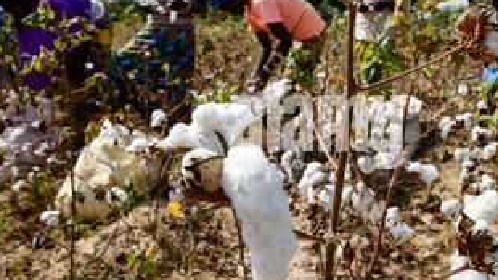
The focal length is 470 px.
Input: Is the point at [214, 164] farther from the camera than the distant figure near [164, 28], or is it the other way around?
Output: distant figure near [164, 28]
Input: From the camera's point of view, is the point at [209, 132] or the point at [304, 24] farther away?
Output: point at [304, 24]
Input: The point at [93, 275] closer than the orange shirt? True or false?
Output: true
